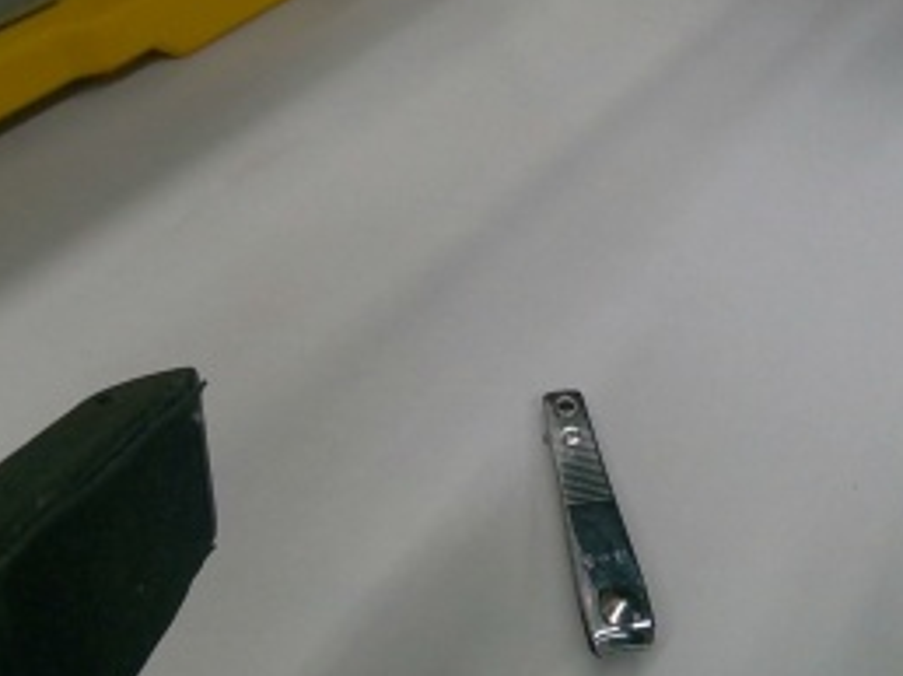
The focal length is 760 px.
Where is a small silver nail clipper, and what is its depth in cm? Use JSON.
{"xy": [593, 513], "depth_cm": 14.7}
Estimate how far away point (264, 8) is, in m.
0.25
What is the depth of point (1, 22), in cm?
20.2
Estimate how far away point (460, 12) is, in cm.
25.7
